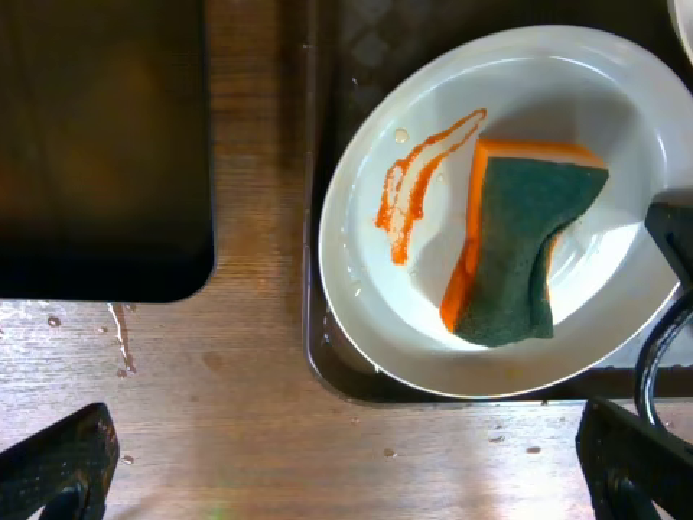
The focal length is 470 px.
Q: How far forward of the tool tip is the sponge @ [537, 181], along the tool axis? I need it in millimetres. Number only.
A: 125
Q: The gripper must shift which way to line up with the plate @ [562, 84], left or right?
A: right
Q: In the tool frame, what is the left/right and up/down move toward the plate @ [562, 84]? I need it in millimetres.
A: 97 to the right, 51 up
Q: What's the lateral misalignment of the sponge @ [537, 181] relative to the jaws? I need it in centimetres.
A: 8.1 to the right
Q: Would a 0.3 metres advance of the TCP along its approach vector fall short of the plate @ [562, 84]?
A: no
